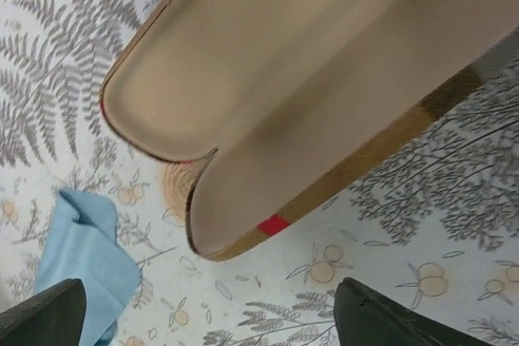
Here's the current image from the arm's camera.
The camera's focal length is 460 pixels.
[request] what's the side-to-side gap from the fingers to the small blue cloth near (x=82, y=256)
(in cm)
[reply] Left 8.0cm
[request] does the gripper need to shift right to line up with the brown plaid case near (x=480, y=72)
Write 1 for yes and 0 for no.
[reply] 1
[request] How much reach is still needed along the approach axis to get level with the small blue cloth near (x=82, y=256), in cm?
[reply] 9.2cm
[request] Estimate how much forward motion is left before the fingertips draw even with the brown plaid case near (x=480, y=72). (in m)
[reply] 0.036m
